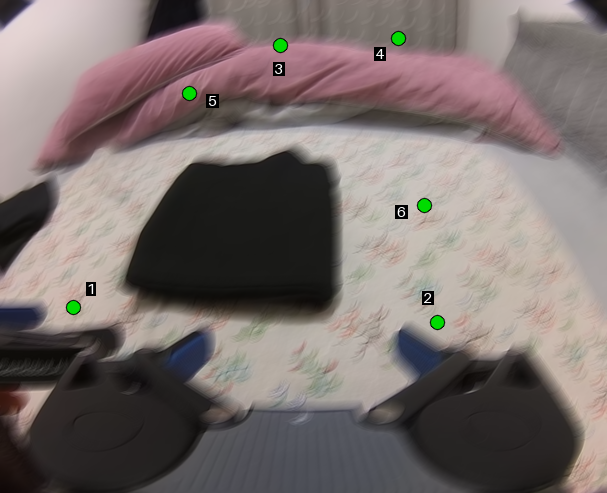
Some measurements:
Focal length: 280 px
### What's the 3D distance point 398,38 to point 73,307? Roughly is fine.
256 cm

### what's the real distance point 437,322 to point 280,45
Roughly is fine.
81 cm

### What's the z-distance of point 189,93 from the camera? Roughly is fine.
61 cm

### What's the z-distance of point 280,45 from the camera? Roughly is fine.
63 cm

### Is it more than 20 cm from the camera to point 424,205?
yes

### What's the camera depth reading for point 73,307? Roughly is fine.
26 cm

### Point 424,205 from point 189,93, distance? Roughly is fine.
65 cm

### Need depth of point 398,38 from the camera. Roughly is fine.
166 cm

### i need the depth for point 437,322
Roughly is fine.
25 cm

